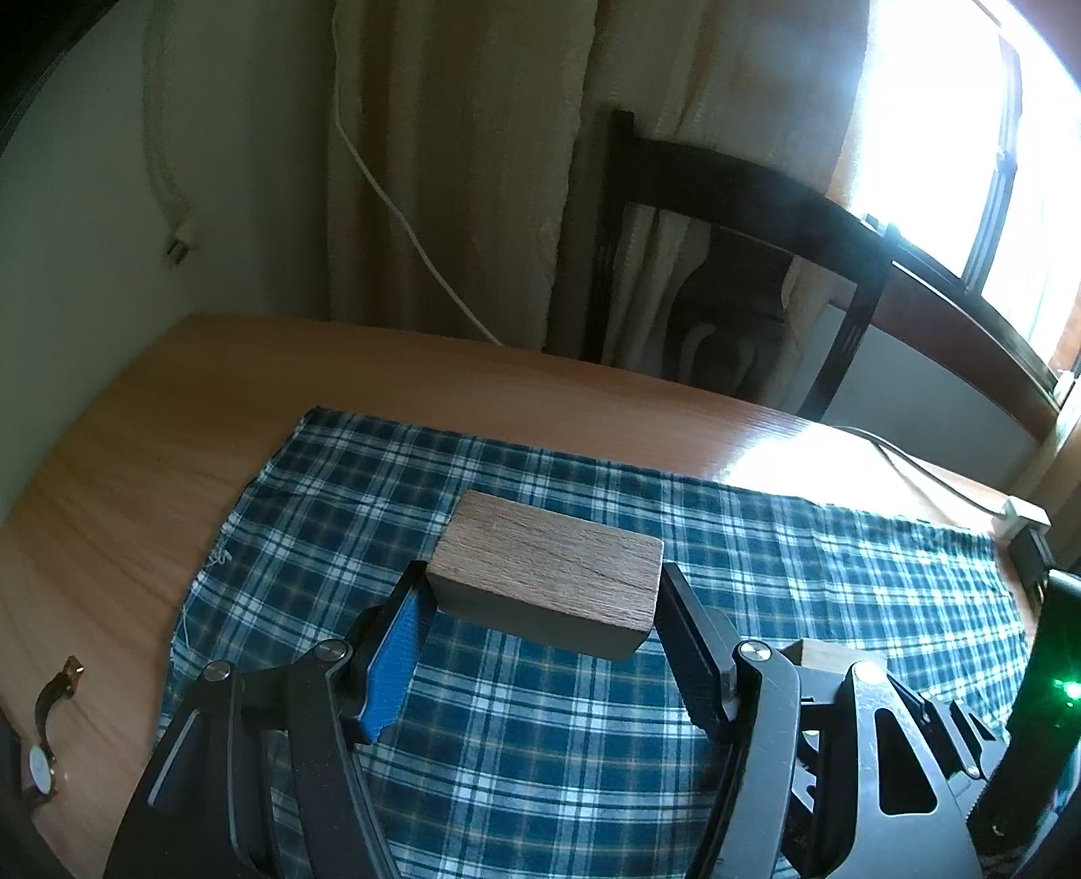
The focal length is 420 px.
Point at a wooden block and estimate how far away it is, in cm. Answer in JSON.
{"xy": [538, 575], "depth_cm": 10.3}
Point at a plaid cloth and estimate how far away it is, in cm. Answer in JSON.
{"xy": [523, 758], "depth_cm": 12.7}
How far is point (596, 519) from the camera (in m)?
0.21
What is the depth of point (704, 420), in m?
0.29
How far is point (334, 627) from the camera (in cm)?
15.1
